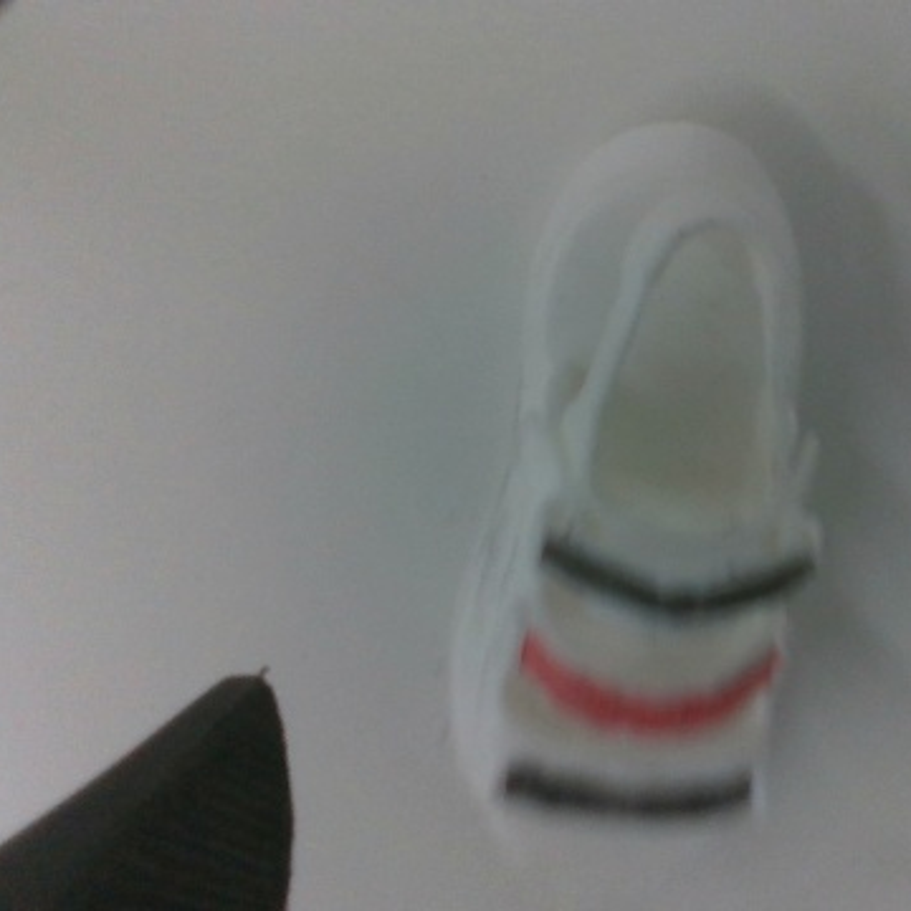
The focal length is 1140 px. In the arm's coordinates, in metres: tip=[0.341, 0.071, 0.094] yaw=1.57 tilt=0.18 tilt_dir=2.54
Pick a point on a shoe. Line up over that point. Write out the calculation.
Shoe: at (638, 570)
Going straight down, the gripper lands at: (600, 586)
Offset right in the picture ≈ 0.006 m
Offset up in the picture ≈ 0.002 m
Picture right, in the arm's axes = (cos(yaw), sin(yaw)) = (cos(1.57), sin(1.57)) = (0.001, 1.000)
Picture up, in the arm's axes = (-sin(yaw), cos(yaw)) = (-1.000, 0.001)
Move = offset right × picture right + offset up × picture up = 0.006 × (0.001, 1.000) + 0.002 × (-1.000, 0.001) = (-0.002, 0.006) m
New position = tip + move = (0.341, 0.071) + (-0.002, 0.006) = (0.339, 0.077) m
Distance to move = √((-0.002)² + 0.006²) = 0.006 m
Lined up before moving (within 0.02 m)? 0.006 < 0.02, so yes
